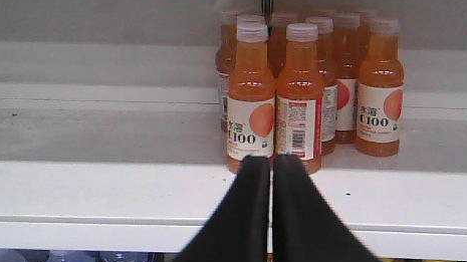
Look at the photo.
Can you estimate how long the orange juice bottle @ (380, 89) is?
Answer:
19.6 cm
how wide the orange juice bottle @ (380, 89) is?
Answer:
5.9 cm
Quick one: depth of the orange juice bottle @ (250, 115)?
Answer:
62.4 cm
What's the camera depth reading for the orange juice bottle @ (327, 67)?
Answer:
68.1 cm
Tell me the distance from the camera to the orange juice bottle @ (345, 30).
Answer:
72.5 cm
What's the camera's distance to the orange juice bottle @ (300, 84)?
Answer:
62.6 cm
